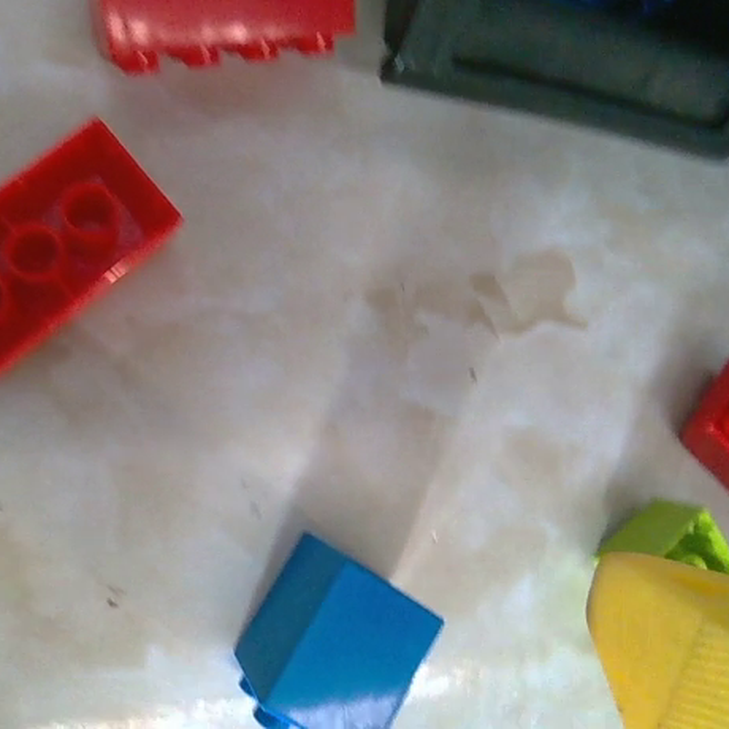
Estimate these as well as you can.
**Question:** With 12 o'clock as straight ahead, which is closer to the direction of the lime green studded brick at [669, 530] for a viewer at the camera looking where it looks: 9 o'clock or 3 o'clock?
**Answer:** 3 o'clock

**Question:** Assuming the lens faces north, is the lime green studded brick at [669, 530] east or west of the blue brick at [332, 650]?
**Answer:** east

